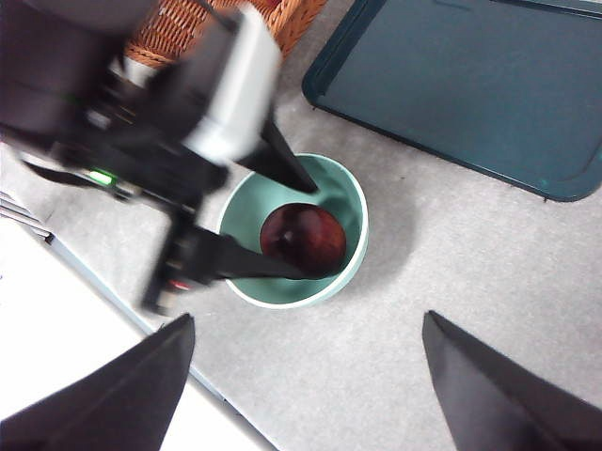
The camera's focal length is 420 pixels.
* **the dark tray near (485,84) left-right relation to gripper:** right
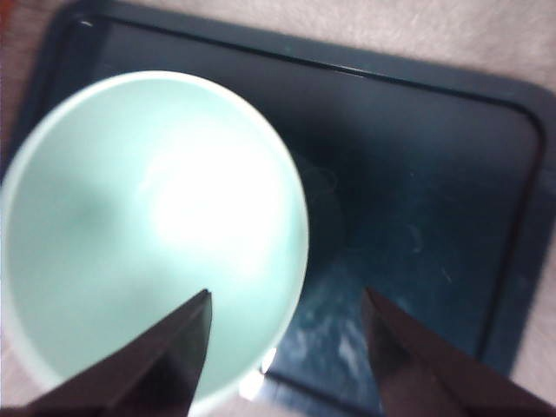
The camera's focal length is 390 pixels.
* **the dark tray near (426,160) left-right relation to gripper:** right
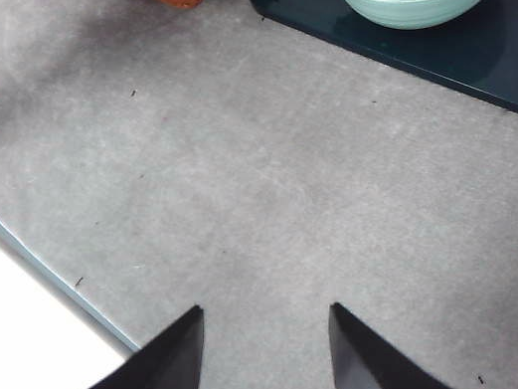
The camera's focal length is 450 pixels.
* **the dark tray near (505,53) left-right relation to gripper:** right
